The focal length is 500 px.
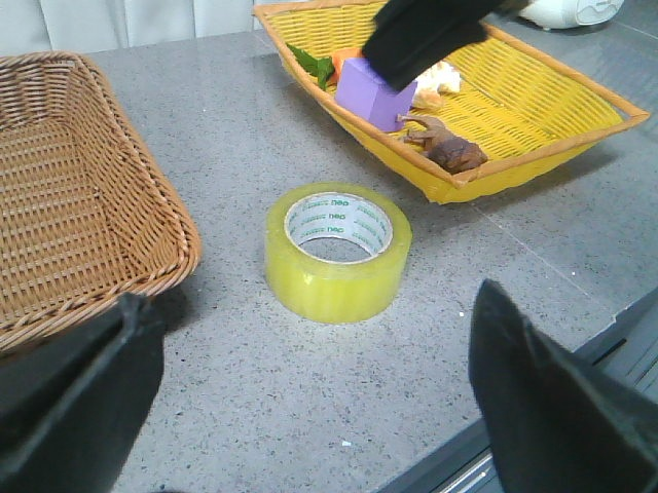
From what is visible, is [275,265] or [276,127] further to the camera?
[276,127]

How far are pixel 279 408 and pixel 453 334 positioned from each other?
0.456ft

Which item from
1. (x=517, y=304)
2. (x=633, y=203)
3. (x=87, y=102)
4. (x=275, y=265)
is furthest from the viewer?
(x=633, y=203)

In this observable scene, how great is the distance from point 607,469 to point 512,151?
530 millimetres

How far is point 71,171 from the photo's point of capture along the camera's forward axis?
1.477ft

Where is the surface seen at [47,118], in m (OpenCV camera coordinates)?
(-0.280, -0.104, 0.505)

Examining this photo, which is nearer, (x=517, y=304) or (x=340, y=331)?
(x=340, y=331)

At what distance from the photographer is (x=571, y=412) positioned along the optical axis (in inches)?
2.89

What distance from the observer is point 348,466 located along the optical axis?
29.2 cm

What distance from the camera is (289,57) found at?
0.54m

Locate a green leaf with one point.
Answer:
(314, 67)

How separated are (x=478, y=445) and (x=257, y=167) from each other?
31.5 centimetres

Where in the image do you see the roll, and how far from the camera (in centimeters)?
(338, 252), 42.7 centimeters

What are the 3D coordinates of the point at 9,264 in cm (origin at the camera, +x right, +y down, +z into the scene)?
(-22.9, 2.9, 36.3)

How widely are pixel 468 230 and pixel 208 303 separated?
23.9 centimetres

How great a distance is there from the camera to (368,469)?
0.29 m

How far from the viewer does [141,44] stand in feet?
2.29

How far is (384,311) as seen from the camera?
38.2cm

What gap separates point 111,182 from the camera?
410 millimetres
